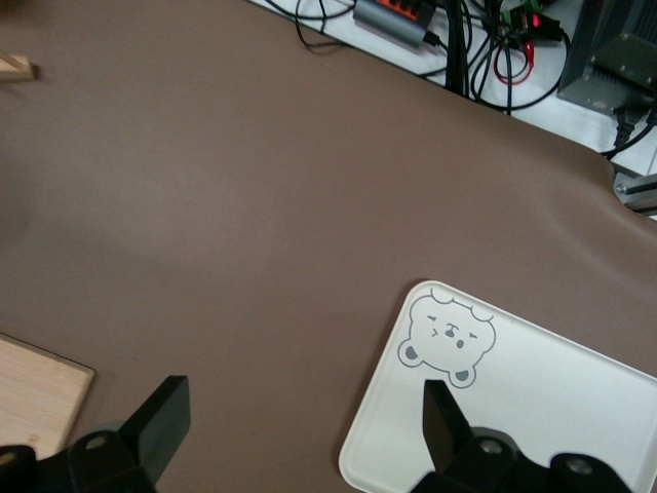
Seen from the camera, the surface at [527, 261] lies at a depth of 0.504 metres.
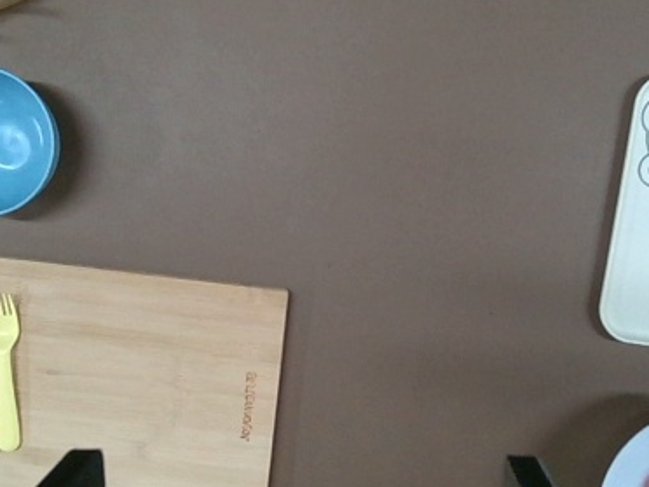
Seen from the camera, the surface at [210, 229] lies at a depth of 0.668 metres.
